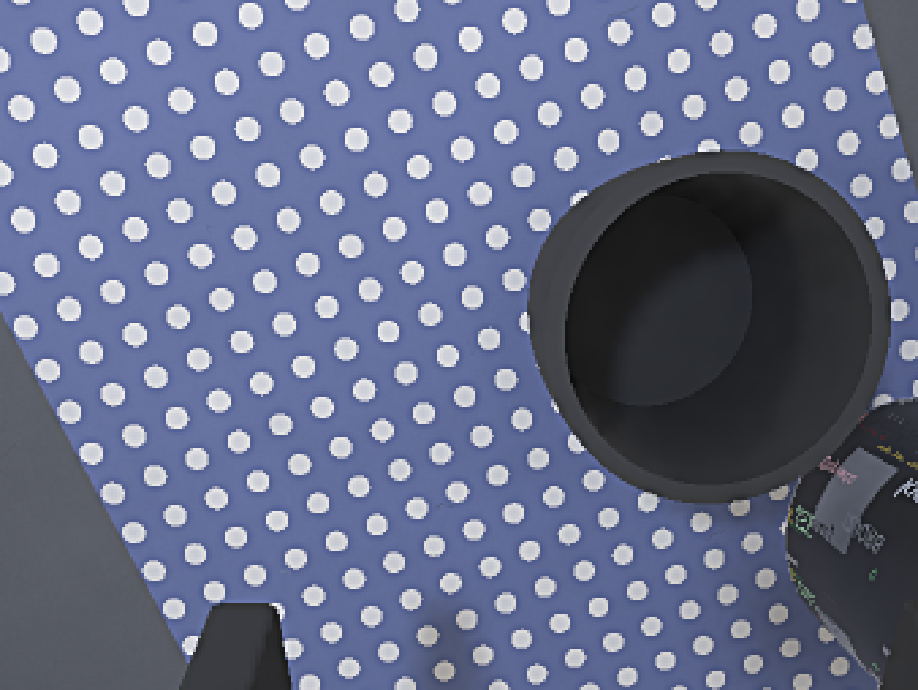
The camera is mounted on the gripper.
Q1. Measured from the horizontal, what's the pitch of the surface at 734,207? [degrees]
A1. 84°

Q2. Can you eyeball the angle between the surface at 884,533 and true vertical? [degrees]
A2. 0°

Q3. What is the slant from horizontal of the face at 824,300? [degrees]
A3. 88°

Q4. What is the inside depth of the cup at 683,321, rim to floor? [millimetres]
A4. 51 mm

